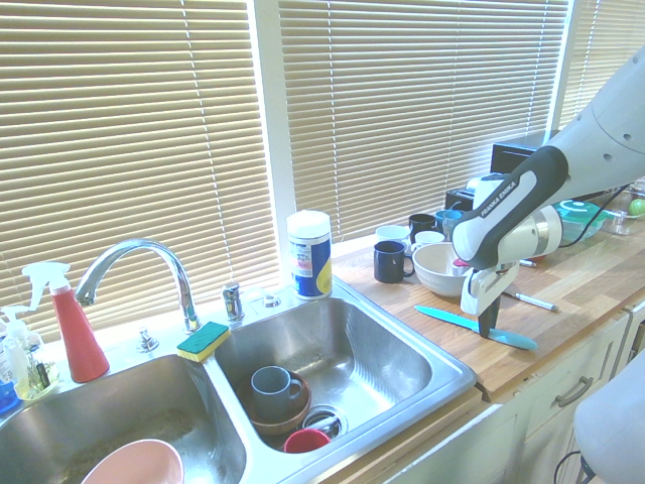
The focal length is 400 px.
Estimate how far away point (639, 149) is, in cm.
44.0
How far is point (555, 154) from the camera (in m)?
0.497
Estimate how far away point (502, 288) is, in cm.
82.9
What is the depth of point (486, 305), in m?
0.782
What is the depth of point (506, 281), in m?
0.838
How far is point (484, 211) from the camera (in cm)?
61.0
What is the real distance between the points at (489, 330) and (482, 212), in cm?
34.3
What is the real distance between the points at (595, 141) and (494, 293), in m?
0.403
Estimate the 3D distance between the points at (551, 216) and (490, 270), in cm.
16.2
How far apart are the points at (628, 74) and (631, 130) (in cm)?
5.8
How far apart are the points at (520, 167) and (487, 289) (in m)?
0.310
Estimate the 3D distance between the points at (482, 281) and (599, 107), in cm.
37.0
